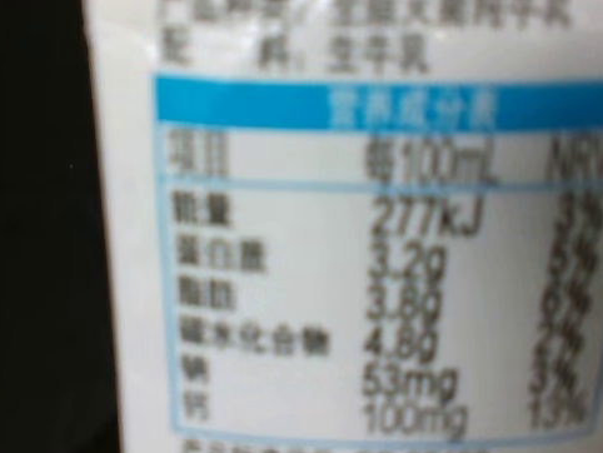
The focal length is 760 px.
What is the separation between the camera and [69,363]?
1.256ft

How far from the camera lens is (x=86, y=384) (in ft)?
1.242

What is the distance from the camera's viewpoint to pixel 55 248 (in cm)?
38.1

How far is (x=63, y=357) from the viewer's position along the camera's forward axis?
38.4cm

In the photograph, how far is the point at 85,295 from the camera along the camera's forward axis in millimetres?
388

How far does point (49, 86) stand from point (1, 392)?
15.4 cm

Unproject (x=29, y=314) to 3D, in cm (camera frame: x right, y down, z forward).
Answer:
(-14.0, 4.5, 39.1)

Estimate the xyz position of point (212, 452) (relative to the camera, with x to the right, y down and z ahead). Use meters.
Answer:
(-0.006, 0.016, 0.053)

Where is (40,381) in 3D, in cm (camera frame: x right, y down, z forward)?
(-13.0, 7.7, 38.0)

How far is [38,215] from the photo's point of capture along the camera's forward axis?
37.5 centimetres

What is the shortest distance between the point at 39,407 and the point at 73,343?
0.034 meters

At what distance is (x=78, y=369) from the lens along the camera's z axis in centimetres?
38.1

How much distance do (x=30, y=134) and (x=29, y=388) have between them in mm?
126

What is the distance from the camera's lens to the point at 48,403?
375 millimetres

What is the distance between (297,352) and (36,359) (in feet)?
1.196

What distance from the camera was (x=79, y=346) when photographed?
386mm
